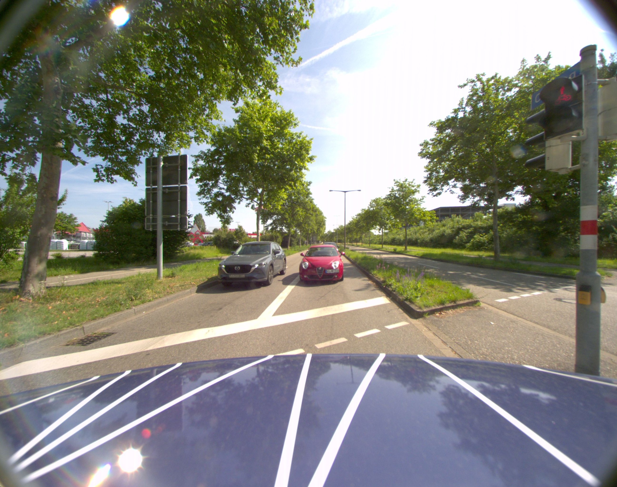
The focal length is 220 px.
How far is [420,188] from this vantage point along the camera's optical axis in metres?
32.1

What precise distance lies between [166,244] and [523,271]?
929 inches

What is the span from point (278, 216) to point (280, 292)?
3021cm

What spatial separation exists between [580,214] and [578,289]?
20.2 metres

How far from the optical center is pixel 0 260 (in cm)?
949

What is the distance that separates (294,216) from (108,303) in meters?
29.6

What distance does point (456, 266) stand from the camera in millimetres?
15897

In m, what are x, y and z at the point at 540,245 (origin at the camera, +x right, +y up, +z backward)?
(24.40, -0.01, -22.94)

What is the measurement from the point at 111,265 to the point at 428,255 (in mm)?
27366

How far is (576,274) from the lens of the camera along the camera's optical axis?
10600 mm

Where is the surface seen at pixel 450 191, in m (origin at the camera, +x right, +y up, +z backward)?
(12.50, 4.86, -19.31)

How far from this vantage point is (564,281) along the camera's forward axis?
987cm

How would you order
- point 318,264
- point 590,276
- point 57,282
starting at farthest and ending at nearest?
point 590,276 > point 318,264 > point 57,282

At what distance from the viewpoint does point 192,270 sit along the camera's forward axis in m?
11.6

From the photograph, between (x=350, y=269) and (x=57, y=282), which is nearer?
(x=57, y=282)

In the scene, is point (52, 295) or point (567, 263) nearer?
point (52, 295)

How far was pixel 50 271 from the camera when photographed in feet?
37.8

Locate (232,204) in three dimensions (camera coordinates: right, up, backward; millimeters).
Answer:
(-7402, 3937, -20775)

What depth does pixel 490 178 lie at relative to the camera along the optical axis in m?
14.9

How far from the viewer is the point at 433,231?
168 feet

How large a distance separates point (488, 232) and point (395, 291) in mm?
38198

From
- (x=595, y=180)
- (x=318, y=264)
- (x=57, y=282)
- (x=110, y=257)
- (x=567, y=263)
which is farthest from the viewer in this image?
(x=567, y=263)

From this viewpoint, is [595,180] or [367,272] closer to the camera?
[367,272]
